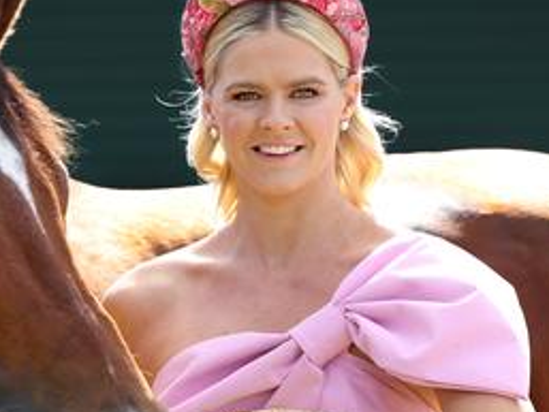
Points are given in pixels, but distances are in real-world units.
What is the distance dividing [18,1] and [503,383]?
1.37m

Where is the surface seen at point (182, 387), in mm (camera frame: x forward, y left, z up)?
(5645, 116, -230)

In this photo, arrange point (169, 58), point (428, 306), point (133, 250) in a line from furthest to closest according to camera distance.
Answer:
point (169, 58) > point (133, 250) > point (428, 306)

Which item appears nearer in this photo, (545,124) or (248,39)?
(248,39)

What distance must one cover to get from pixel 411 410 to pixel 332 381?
144 mm

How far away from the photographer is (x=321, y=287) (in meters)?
5.65

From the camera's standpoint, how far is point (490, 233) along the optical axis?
26.5 feet

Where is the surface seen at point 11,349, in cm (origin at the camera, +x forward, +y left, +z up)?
(557, 33, -18)

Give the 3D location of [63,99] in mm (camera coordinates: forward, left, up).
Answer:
(15217, 723, 365)

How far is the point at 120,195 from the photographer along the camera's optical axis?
27.6ft

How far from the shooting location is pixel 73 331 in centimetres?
552

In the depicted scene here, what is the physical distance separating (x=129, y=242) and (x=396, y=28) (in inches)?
291

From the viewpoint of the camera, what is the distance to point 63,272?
18.5ft

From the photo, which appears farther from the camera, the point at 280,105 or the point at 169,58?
the point at 169,58

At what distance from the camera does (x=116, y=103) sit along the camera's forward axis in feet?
49.9

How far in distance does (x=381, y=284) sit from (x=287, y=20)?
35 centimetres

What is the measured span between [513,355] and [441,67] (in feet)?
32.4

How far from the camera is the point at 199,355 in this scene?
5595 mm

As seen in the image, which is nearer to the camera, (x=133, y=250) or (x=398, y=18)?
(x=133, y=250)

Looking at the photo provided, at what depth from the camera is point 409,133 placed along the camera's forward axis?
49.5 ft

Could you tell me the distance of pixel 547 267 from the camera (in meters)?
8.13

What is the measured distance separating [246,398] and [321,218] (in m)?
0.29

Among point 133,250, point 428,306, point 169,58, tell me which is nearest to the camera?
point 428,306
